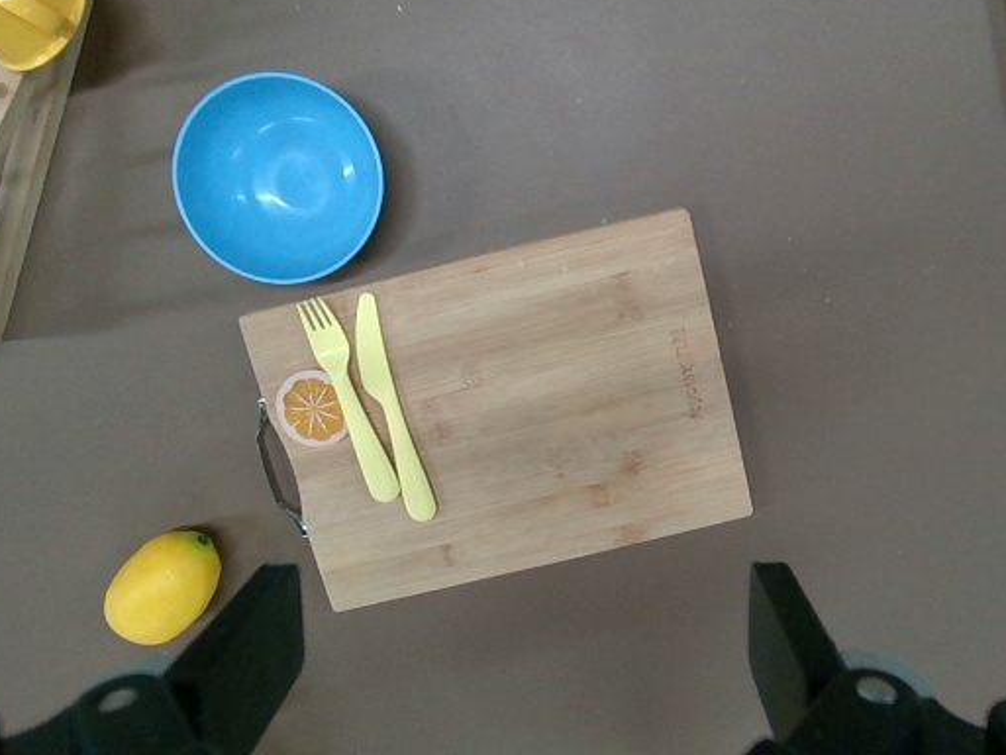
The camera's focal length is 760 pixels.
So in this shot, is the wooden board at 557,361 right or left of the plate at 279,177?
right
Is the orange at 308,410 wider than a width of 23mm? (Y/N)
Y
Along the horizontal axis of the image, is the wooden board at 557,361 left or right of the orange at 308,410?
right
